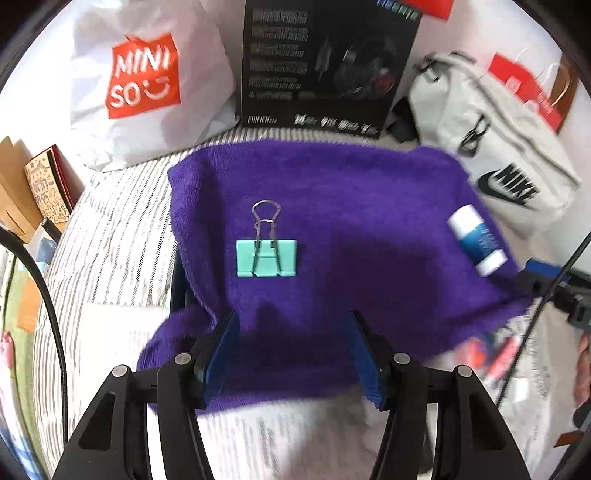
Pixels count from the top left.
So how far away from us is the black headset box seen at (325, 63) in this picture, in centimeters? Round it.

about 20 centimeters

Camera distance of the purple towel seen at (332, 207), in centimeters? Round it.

about 21 centimeters

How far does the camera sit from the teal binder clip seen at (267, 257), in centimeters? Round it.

about 16 centimeters

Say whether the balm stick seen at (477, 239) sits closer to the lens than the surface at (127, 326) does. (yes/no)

no

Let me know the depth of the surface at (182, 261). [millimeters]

about 134 millimeters

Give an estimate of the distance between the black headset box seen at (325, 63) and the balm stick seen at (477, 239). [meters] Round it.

about 0.27 meters

